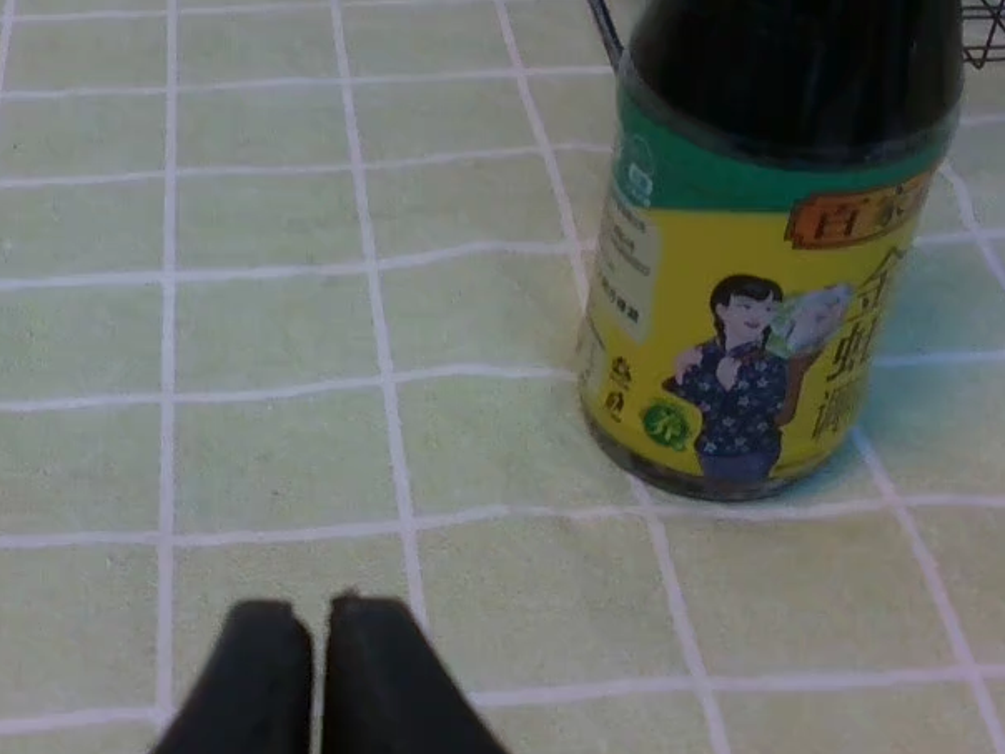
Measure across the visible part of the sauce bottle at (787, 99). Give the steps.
Real size ≈ 5.3 cm
Edge pixels: (621, 73), (953, 125)
Size in pixels = √((953 − 621)² + (125 − 73)²) = 336 px
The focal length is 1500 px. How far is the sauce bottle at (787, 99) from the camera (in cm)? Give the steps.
Depth = focal length × real size ÷ size in pixels = 1500 × 5.3 ÷ 336 = 23.7 cm
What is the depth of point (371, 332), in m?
0.336
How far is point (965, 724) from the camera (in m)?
0.262
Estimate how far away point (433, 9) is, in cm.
43.5
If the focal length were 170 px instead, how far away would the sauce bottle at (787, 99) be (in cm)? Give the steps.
Depth = focal length × real size ÷ size in pixels = 170 × 5.3 ÷ 336 = 2.7 cm
